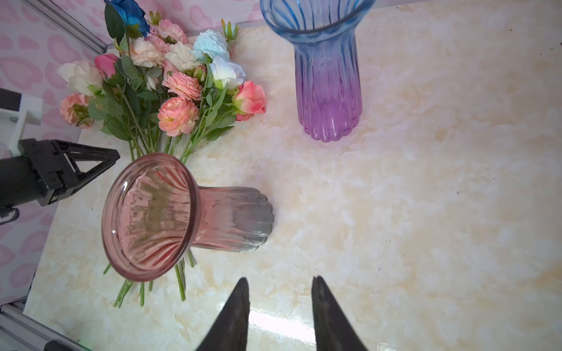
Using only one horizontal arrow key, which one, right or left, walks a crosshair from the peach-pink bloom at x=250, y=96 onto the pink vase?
left

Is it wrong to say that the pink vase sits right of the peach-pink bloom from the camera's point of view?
yes

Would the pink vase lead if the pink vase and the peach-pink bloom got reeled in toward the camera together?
yes

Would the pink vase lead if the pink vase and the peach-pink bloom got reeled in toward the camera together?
yes

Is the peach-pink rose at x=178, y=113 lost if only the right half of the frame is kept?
yes

